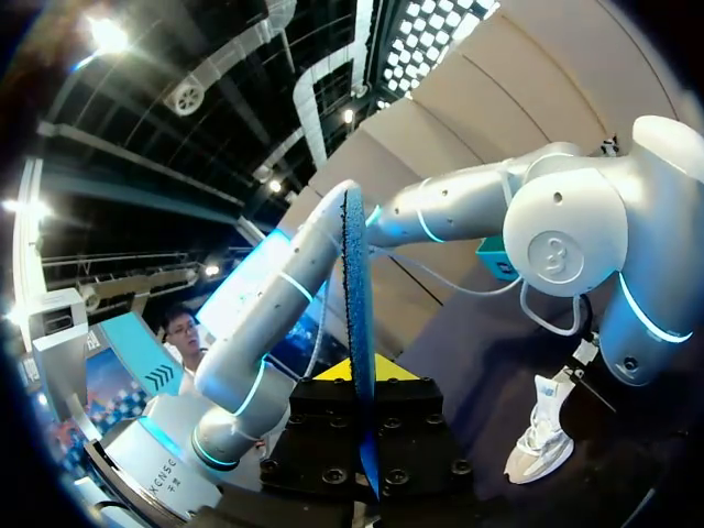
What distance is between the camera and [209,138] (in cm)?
321.1

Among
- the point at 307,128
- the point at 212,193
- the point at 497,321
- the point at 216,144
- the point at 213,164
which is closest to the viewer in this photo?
the point at 497,321

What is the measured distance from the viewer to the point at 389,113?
1.76m

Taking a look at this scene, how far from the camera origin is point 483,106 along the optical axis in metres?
1.67

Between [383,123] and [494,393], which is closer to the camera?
[494,393]

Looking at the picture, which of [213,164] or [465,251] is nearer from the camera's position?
[465,251]

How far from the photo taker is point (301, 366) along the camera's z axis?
1.99 m

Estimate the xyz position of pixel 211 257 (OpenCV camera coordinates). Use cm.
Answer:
(-453.5, -37.1, 565.6)

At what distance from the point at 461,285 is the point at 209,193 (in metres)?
5.91

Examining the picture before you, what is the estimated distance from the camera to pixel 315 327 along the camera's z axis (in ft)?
7.24

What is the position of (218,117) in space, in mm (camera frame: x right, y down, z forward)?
(-2805, -2889, 2962)

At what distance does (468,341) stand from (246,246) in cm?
659.3

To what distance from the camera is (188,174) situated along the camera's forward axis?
3.45 m

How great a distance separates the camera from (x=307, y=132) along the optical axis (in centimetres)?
516.0

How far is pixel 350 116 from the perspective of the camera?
5.47 metres

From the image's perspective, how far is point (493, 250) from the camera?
0.76 metres

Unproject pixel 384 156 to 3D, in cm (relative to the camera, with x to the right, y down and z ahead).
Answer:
(14.1, -94.6, 176.1)

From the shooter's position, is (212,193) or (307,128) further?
(307,128)

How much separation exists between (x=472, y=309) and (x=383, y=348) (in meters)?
1.56

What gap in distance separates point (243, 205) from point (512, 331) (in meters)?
6.97

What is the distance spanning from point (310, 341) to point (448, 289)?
1404 millimetres

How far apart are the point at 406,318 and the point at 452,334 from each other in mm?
1355

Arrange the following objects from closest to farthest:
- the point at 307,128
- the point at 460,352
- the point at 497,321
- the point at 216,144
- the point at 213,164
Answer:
the point at 497,321 → the point at 460,352 → the point at 216,144 → the point at 213,164 → the point at 307,128
